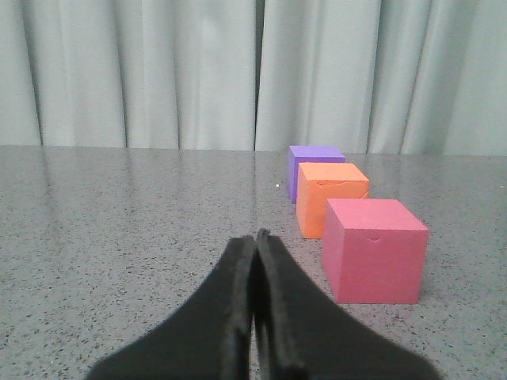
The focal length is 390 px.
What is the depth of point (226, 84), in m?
0.70
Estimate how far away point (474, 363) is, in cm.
23.4
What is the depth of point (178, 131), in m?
0.73
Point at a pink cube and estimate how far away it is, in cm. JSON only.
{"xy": [375, 241], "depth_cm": 27.3}
